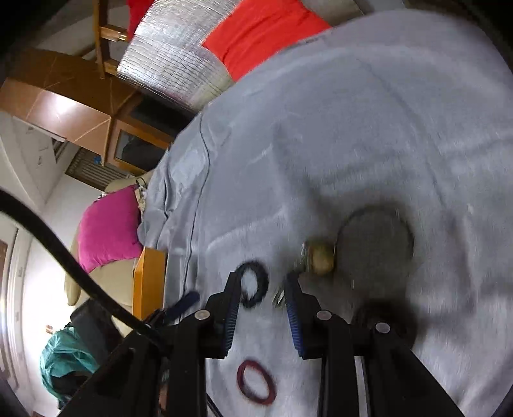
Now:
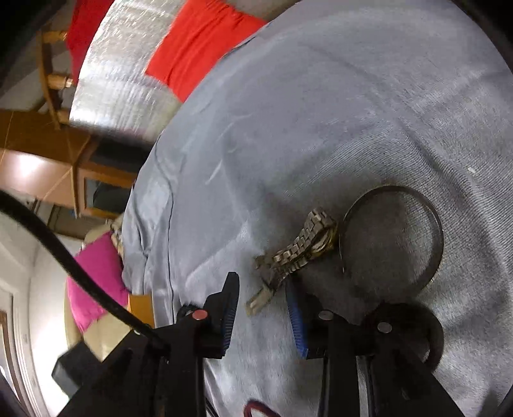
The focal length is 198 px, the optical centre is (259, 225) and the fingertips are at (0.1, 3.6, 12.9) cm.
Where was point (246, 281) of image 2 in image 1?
[273, 258]
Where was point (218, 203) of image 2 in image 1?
[260, 182]
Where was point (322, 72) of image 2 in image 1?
[373, 96]
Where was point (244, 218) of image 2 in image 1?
[284, 201]
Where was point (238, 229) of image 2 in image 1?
[276, 209]
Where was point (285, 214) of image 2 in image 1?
[321, 206]
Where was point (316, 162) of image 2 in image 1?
[354, 172]
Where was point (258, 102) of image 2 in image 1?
[312, 105]
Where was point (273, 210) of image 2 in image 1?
[313, 201]
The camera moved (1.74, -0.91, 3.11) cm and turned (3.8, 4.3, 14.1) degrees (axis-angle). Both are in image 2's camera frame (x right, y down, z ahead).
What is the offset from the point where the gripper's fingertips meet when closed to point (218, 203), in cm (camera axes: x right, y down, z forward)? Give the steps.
Match in image 1: (260, 182)
Lens distortion: small
Corrected for the turn = (260, 182) rotated by (-3.8, -4.3, -14.1) degrees = (236, 198)
Disparity in x = 236 − 218 = 18 px
Pixels from centre = 236 − 259 = -23 px
Depth = (focal length × move right − pixels from centre × move ahead) / disparity = (198 × 1.74 − (-23) × 3.11) / 18 = (344.52 − (-71.53)) / 18 = 416.05 / 18 = 23.1 cm
Right of the camera = (x − centre x) × depth / focal length = (218 − 259) × 23.1 / 198 = -4.8 cm
Down from the camera = (y − centre y) × depth / focal length = (203 − 225) × 23.1 / 198 = -2.6 cm
From the fingertips = (right, down, depth) − fingertips = (-4.8, -2.6, 23.1) − (0.1, 3.6, 12.9) = (-4.9, -6.2, 10.2) cm
Is that point where the fingertips would close? no
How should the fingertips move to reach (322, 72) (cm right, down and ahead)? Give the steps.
Match in image 1: (373, 96)
Lens distortion: too large to triangulate
Estimated depth ≈ 13.3 cm
Right of the camera ≈ 5.8 cm
Down from the camera ≈ -14.0 cm
From the fingertips = (right, down, depth) − fingertips = (5.8, -14.0, 13.3) − (0.1, 3.6, 12.9) = (5.7, -17.6, 0.4) cm
Is that point where the fingertips would close? no
